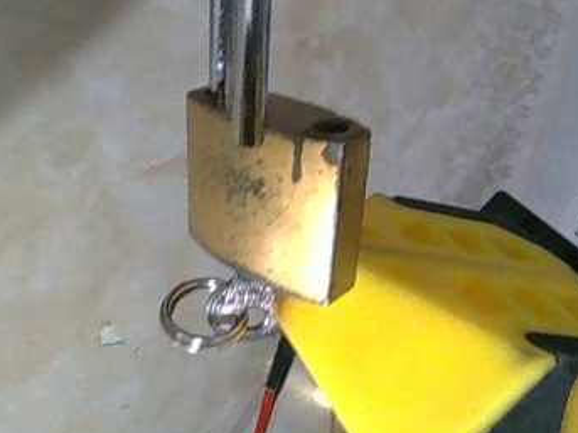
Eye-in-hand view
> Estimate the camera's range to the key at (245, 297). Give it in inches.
4.3
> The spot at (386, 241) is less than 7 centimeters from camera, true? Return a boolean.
false
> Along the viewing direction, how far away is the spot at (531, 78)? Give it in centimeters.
47.0
